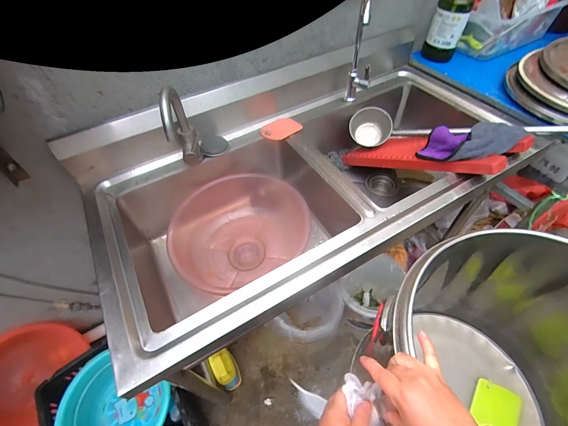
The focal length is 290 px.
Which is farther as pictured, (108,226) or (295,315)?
(295,315)

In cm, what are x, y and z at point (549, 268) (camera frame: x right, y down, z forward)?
(50.7, 10.5, 55.2)

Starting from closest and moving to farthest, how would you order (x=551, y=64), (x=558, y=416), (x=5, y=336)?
(x=558, y=416)
(x=551, y=64)
(x=5, y=336)

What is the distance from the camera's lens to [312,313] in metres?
1.22

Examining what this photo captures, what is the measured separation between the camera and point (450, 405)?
1.052 feet

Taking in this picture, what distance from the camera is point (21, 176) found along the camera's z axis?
0.73 m

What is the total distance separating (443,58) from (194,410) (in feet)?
5.18

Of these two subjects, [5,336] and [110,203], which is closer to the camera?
[110,203]

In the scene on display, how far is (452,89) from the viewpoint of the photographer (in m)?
0.98

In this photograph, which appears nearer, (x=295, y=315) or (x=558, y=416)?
(x=558, y=416)

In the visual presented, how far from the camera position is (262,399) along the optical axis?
3.545ft

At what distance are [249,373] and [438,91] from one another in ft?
4.10

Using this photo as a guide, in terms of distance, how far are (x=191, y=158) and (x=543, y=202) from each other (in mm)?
1070

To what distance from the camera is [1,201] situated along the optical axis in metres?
0.77

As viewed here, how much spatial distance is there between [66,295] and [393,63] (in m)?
1.32

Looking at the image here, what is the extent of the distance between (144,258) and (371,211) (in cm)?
64.3

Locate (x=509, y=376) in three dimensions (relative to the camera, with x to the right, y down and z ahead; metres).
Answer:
(0.537, 0.390, 0.688)

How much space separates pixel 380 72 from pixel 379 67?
0.02 metres

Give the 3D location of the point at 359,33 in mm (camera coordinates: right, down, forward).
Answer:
(218, -519, 838)

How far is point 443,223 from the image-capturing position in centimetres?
124.7

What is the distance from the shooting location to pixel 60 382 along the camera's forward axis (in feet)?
3.03

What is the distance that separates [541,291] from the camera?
588 millimetres

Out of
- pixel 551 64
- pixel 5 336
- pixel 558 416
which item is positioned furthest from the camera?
pixel 5 336
